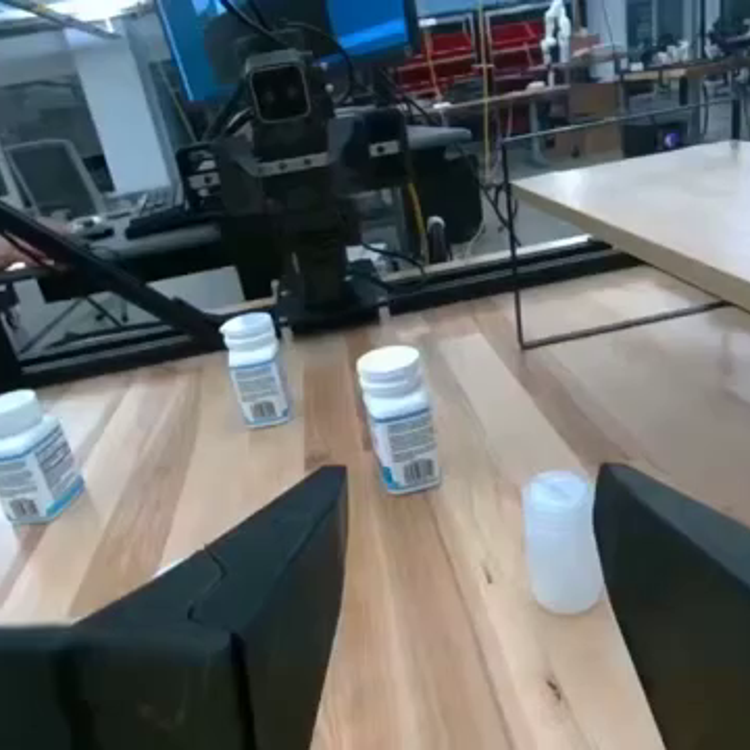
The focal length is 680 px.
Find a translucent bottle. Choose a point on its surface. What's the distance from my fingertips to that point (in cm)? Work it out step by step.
Where the fingertips would meet: at (476, 493), depth ≈ 10.9 cm
Translucent bottle: at (563, 544), depth ≈ 30.5 cm
Forward = object depth − fingertip depth = 30.5 − 10.9 = 19.6 cm
Right of the fingertips ≈ 5.8 cm
Down from the fingertips ≈ 5.7 cm
Straight-line distance = √(forward² + right² + down²) = √(19.6² + 5.8² + 5.7²) = 21.2 cm
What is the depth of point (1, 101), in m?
3.71
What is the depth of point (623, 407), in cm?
49.1
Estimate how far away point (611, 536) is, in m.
0.10
